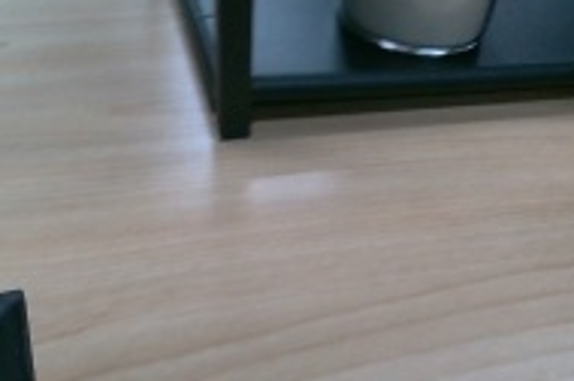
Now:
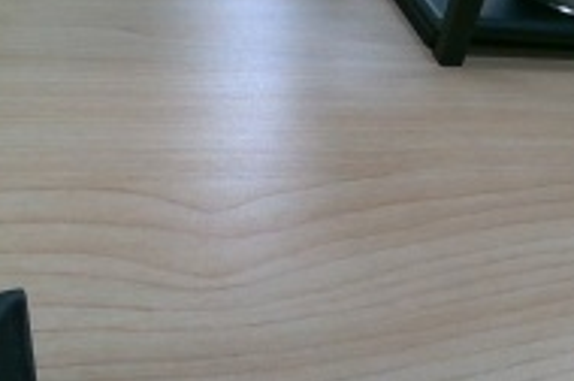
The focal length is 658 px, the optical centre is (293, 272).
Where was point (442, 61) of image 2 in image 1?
[224, 134]
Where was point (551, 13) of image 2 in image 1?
[375, 54]
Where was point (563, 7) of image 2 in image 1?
[392, 44]
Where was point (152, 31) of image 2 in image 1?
out of view
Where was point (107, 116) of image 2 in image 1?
out of view
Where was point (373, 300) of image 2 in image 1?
out of view
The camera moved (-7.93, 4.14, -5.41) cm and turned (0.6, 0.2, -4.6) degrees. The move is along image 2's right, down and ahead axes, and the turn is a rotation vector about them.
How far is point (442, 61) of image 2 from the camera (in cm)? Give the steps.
Same point in image 1: (224, 134)
Lens distortion: small
With the camera's turn undone = (224, 134) rotated by (-0.6, -0.2, 4.6) degrees = (233, 136)
Parallax in x = 233 - 442 = -209 px
Pixels from centre = 233 - 293 = -60 px
Depth = (focal length × move right - pixels from centre × move ahead) / parallax = (658 × (-7.93) - (-60) × (-5.41)) / (-209) = (-5217.94 - 324.6) / (-209) = -5542.54 / (-209) = 26.5 cm
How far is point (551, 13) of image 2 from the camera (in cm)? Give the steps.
Same point in image 1: (375, 54)
Lens distortion: small
With the camera's turn undone = (375, 54) rotated by (-0.6, -0.2, 4.6) degrees = (389, 69)
Parallax in x = 389 - 551 = -162 px
Pixels from centre = 389 - 293 = 96 px
Depth = (focal length × move right - pixels from centre × move ahead) / parallax = (658 × (-7.93) - 96 × (-5.41)) / (-162) = (-5217.94 - (-519.36)) / (-162) = -4698.58 / (-162) = 29.0 cm
